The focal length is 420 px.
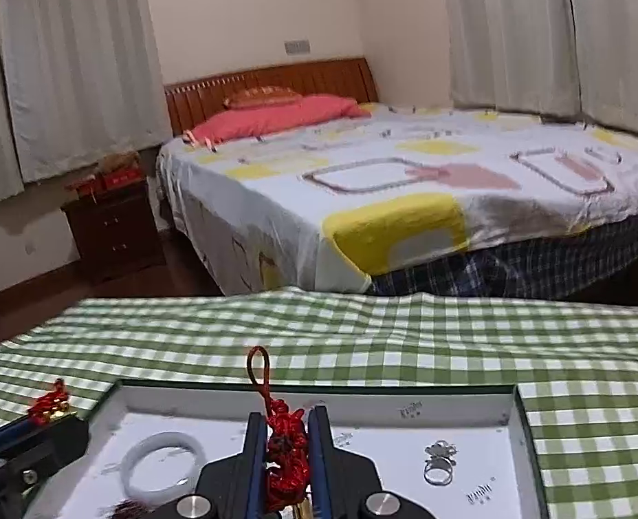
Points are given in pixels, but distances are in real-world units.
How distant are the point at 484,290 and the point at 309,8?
8.530ft

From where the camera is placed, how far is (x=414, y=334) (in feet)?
1.41

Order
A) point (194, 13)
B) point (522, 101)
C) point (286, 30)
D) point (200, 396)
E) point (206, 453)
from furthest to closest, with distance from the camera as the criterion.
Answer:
point (286, 30), point (194, 13), point (522, 101), point (200, 396), point (206, 453)

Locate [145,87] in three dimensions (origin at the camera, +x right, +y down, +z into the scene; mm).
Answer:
(-949, -1011, 2115)

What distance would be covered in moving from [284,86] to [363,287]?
7.616 ft

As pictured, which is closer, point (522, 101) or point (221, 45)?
point (522, 101)

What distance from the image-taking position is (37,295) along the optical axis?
2.07 metres

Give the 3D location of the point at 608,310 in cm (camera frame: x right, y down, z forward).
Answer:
(36.0, 4.7, 43.0)

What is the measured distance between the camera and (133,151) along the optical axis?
2.05m

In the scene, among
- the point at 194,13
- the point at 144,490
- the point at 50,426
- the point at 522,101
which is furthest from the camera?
the point at 194,13

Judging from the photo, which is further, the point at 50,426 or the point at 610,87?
the point at 610,87

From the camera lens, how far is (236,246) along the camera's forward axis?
3.002 ft

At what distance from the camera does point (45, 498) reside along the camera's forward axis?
0.728 ft

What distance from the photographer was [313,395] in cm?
29.8

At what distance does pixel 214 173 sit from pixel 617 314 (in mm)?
972

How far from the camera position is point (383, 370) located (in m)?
0.34

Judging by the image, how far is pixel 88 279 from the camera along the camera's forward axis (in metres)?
2.03

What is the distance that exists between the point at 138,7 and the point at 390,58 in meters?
1.57

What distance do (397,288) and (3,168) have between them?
231.6 centimetres

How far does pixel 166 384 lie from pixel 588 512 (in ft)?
1.11

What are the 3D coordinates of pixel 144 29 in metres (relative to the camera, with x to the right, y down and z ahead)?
(-0.939, -1.346, 2.000)

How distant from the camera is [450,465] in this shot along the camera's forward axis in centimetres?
24.9
